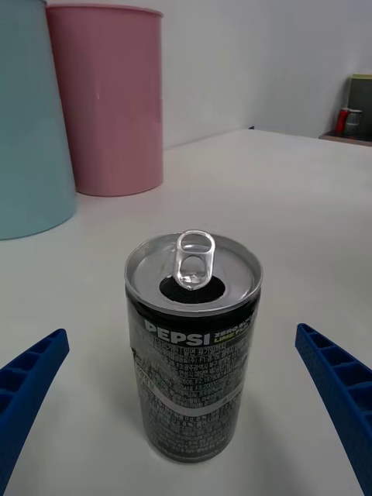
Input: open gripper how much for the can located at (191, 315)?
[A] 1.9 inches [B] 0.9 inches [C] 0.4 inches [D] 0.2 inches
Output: [A] 1.9 inches
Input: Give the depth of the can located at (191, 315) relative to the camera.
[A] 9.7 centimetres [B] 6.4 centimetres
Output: [A] 9.7 centimetres
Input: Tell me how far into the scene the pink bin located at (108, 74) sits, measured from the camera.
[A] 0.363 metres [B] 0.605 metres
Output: [A] 0.363 metres
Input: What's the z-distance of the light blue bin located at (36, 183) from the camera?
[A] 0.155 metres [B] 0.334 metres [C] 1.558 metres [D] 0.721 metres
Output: [B] 0.334 metres
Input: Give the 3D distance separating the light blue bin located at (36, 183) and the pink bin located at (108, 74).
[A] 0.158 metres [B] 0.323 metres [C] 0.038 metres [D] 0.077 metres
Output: [A] 0.158 metres
